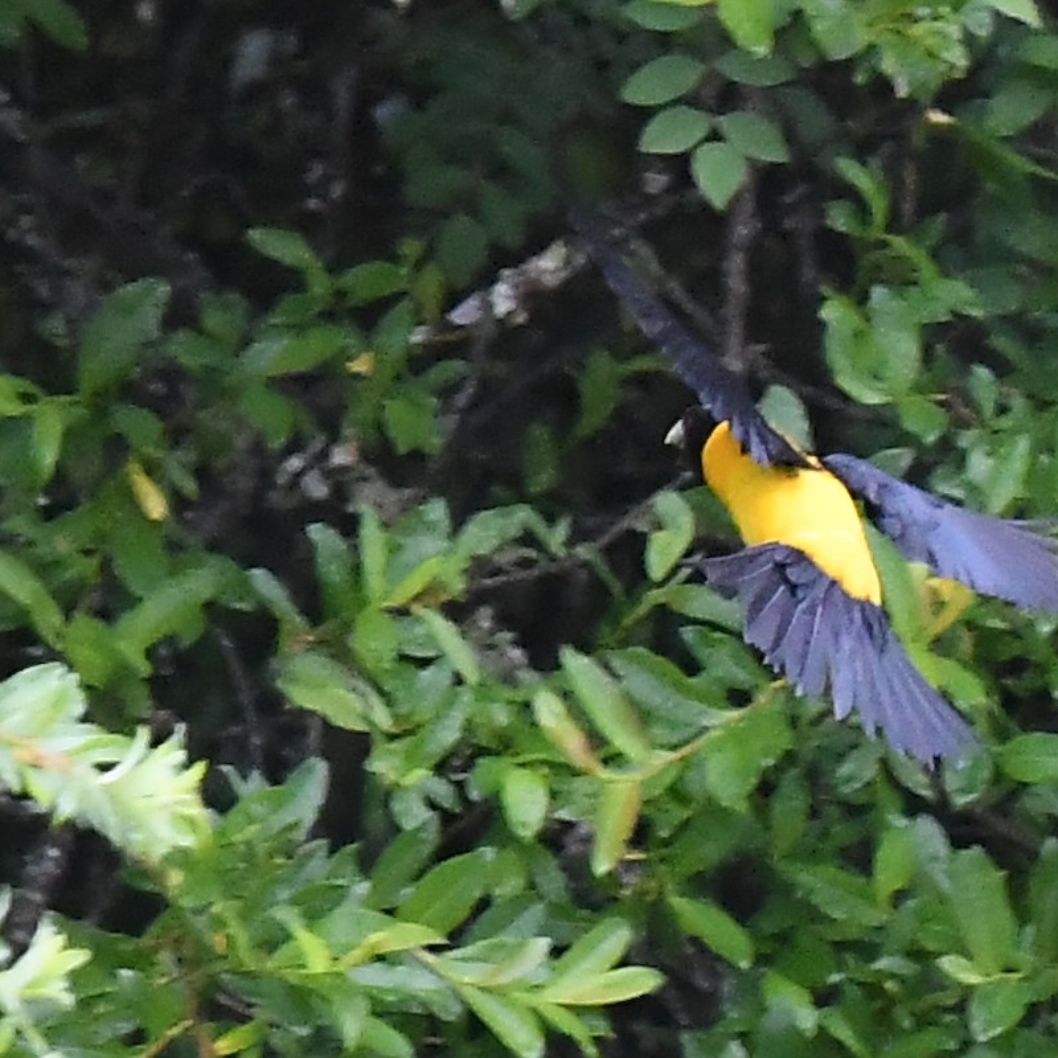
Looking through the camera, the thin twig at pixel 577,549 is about one hundred three centimetres away.
